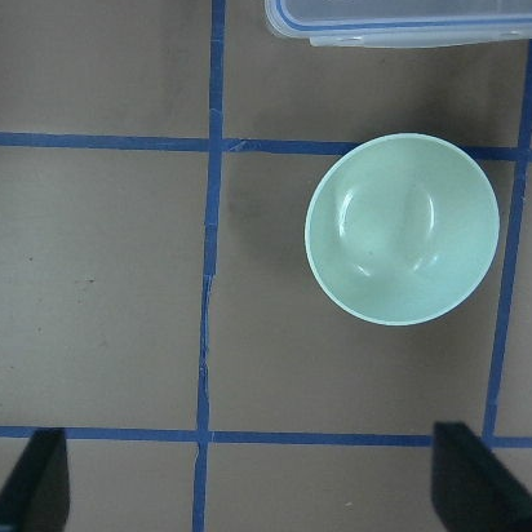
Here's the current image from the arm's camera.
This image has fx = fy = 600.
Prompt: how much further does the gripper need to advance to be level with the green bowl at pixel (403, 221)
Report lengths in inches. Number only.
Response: 12.3

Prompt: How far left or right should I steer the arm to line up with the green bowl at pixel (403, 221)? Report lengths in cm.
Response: right by 14.4

